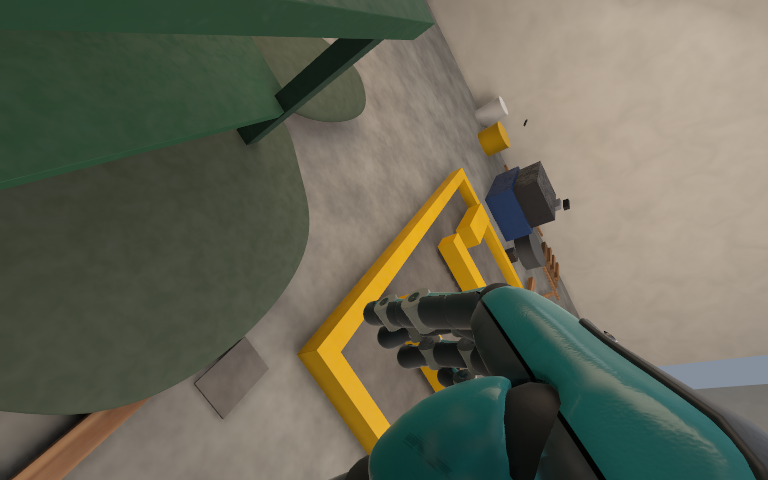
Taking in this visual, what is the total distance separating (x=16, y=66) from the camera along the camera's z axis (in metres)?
0.710

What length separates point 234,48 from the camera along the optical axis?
3.933ft

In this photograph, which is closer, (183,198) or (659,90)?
(183,198)

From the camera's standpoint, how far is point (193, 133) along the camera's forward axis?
0.973 metres

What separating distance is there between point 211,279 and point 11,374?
478 mm

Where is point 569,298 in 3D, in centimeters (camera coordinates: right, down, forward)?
(300.3, 94.7, 583.7)

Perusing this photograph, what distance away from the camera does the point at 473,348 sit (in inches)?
4.60

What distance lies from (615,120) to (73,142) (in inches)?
213.96

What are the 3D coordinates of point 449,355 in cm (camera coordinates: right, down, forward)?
(2.3, 4.0, 12.4)

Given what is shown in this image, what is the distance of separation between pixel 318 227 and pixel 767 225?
225.75 inches

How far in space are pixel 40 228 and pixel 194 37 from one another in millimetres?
670

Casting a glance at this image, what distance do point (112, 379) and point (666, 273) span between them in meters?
6.359

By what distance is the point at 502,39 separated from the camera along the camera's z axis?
4.697 meters

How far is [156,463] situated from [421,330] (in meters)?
1.208

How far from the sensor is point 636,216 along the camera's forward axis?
498.8 centimetres

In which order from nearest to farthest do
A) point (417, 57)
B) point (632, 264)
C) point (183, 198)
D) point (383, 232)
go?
point (183, 198) < point (383, 232) < point (417, 57) < point (632, 264)

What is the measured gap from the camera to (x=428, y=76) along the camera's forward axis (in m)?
3.865

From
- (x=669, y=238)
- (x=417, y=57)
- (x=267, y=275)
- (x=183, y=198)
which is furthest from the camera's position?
(x=669, y=238)

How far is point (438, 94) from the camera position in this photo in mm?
3934

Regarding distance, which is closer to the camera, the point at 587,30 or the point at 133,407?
the point at 133,407

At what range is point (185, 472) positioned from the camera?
3.333 feet

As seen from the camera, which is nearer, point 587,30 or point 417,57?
point 417,57

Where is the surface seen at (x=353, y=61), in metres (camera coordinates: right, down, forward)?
(-0.097, -0.571, 1.153)
